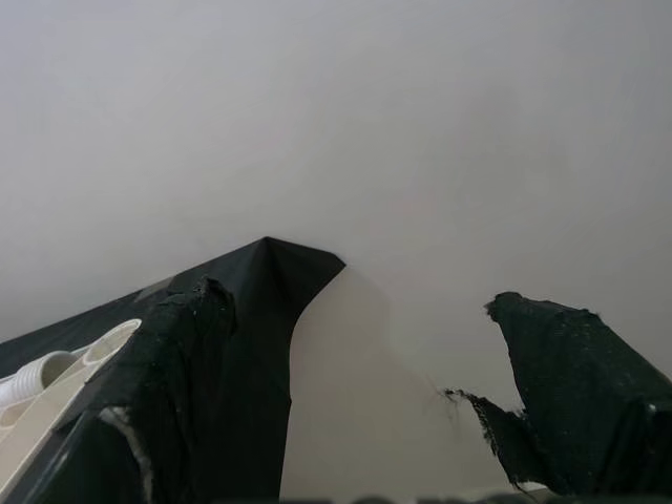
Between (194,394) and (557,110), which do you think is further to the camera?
(557,110)

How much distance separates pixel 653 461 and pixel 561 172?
1.576ft

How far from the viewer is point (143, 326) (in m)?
0.077

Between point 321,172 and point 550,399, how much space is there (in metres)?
0.424

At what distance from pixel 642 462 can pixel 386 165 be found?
0.436 meters

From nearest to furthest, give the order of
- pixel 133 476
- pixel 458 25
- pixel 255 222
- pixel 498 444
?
pixel 133 476 < pixel 498 444 < pixel 458 25 < pixel 255 222

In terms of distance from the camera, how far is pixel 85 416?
5.7 centimetres

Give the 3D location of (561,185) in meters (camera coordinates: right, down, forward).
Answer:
(0.253, -0.075, 0.486)

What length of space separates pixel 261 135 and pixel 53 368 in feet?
0.965

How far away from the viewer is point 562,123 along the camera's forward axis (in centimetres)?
45.6

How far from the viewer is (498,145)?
46.7 centimetres

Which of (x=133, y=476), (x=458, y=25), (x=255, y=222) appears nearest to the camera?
(x=133, y=476)

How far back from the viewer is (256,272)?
1.522 ft

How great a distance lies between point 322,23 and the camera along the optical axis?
420 mm

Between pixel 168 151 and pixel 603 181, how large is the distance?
1.618 feet

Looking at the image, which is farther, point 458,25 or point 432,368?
point 432,368

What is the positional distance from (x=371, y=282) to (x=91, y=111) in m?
0.374

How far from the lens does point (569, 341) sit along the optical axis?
0.243 ft

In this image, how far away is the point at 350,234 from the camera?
1.689 feet

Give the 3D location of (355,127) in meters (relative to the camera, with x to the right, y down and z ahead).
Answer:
(0.017, -0.133, 0.462)

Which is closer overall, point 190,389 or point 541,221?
point 190,389

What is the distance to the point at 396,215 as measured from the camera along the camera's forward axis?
50.4 cm

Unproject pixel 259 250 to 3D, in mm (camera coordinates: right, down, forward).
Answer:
(-92, 0, 498)
